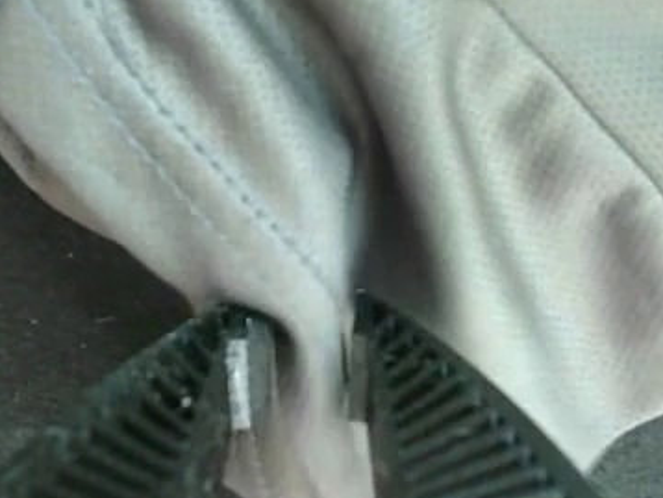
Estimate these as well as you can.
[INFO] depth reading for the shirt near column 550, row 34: 12 centimeters
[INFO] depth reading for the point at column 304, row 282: 13 centimeters
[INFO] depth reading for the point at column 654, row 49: 12 centimeters
